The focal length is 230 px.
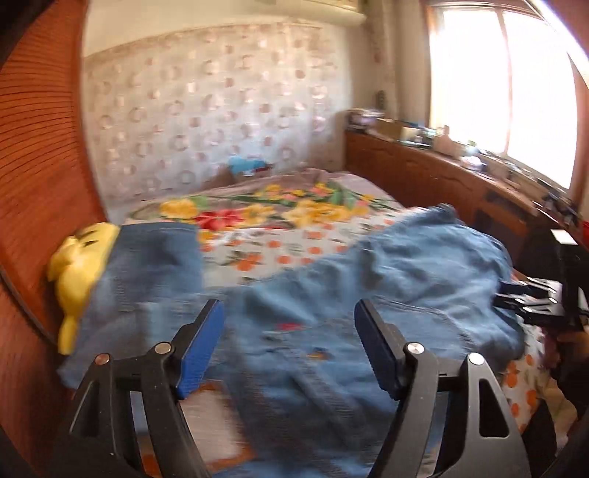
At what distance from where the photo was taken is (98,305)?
184mm

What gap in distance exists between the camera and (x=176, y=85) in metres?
1.278

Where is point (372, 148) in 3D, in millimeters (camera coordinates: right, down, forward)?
(728, -864, 1754)

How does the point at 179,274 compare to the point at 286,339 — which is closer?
the point at 286,339

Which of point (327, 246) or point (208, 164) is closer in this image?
point (327, 246)

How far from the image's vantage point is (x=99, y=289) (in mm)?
200

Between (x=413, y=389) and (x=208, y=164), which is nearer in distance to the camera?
(x=413, y=389)

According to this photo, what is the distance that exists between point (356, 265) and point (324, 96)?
204.1cm

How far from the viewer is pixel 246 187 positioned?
127.0 centimetres

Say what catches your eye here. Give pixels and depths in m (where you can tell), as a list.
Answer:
- jeans (331, 294): 0.237 m
- yellow plush toy (79, 265)

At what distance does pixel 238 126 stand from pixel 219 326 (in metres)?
1.934

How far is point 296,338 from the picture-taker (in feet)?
0.613

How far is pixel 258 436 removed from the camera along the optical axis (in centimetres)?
11.8

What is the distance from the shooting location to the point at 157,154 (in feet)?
4.996

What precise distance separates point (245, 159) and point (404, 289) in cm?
187.2

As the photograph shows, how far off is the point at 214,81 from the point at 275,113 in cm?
60.4

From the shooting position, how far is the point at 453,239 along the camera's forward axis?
0.332 meters

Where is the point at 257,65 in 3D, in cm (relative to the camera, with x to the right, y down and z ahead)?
(-26.1, -150.1, 141.4)
